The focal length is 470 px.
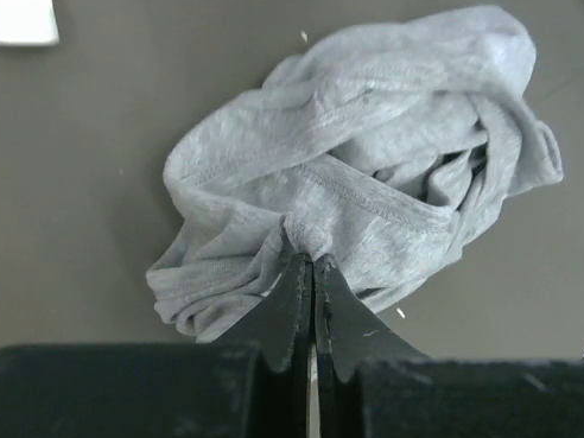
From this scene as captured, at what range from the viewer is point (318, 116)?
21.0 centimetres

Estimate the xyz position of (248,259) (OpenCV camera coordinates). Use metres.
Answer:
(-0.018, 0.017, 0.197)

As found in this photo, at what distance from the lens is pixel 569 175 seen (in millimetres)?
370

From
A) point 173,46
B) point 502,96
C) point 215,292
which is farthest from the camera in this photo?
point 173,46

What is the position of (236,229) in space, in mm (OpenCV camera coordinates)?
(-23, 4, 197)

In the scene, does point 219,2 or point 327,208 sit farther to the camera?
point 219,2

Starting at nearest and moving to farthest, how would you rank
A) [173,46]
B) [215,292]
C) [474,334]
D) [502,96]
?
[215,292] → [502,96] → [173,46] → [474,334]

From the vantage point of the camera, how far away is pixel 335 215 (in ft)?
0.685

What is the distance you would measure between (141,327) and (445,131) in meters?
0.178

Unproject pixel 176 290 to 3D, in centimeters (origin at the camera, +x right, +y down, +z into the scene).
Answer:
(-5.1, 3.2, 21.0)

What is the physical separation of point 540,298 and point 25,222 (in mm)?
334

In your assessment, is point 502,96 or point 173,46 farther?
point 173,46

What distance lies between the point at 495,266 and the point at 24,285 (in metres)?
0.287

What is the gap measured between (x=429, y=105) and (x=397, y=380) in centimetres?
21.5

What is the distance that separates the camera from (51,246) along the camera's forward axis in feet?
0.731

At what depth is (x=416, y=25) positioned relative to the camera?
0.298 metres

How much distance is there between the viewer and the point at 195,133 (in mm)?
225

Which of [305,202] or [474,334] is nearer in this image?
[305,202]

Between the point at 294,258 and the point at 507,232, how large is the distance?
9.81 inches

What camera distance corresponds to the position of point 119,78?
248 millimetres

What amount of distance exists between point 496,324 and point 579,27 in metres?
0.299

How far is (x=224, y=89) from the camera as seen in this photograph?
269mm

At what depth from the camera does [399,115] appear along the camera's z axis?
220 mm
